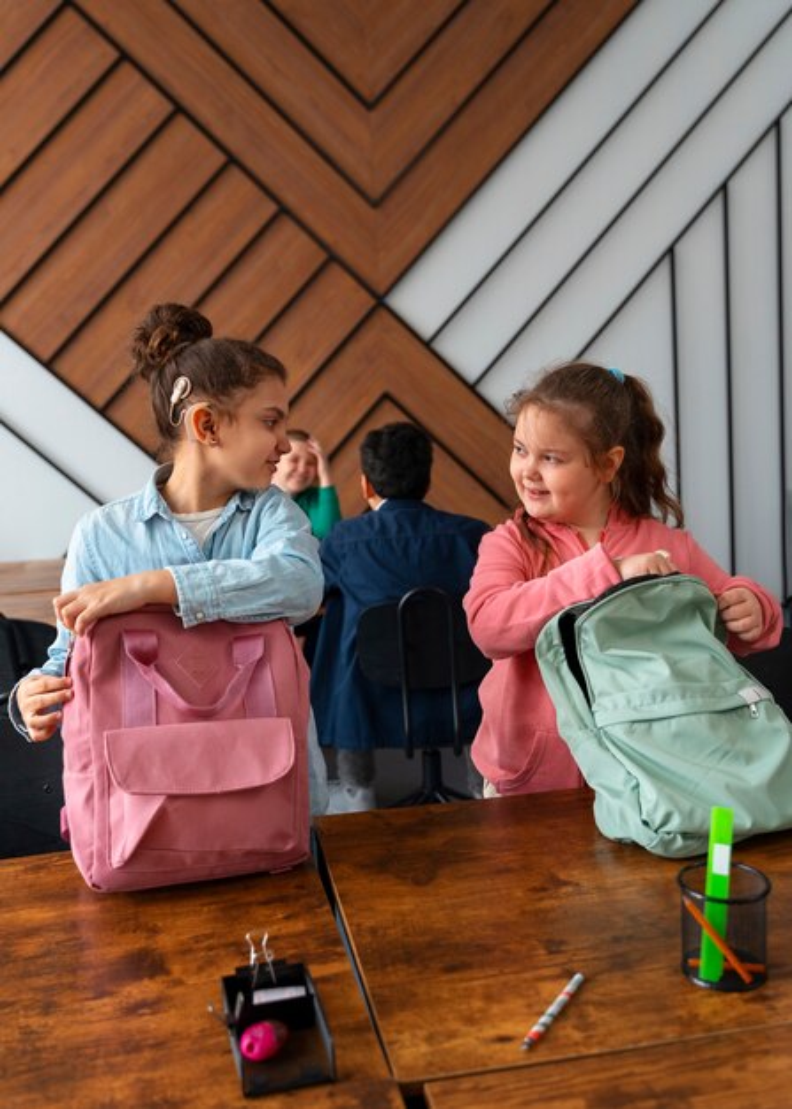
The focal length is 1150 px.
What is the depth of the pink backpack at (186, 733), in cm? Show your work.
Edges: (165, 609), (165, 887)
Actual size: about 31.9 cm
Size in the image = 887 - 609 = 278 px
Distance from the camera = focal length * actual size / size in the image = 1150 * 31.9 / 278 = 132.0 cm
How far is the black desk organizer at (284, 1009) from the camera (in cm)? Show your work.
Edges: (265, 962), (290, 1091)
Actual size: about 11.4 cm
Size in the image = sqrt((290 - 265)^2 + (1091 - 962)^2) = 131 px
Distance from the camera = focal length * actual size / size in the image = 1150 * 11.4 / 131 = 100.1 cm
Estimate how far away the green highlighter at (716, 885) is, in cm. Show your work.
Edges: (722, 807), (710, 984)
Actual size: about 16.6 cm
Size in the image = sqrt((722 - 710)^2 + (984 - 807)^2) = 177 px
Distance from the camera = focal length * actual size / size in the image = 1150 * 16.6 / 177 = 107.9 cm
